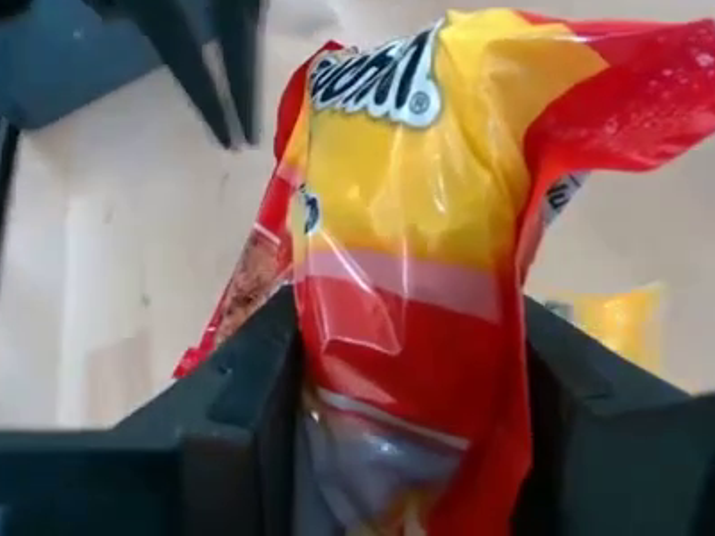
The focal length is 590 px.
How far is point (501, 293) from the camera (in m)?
0.07
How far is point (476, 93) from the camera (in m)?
0.07
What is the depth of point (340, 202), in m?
0.08
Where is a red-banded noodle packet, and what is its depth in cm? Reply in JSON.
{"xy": [433, 233], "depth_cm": 7.4}
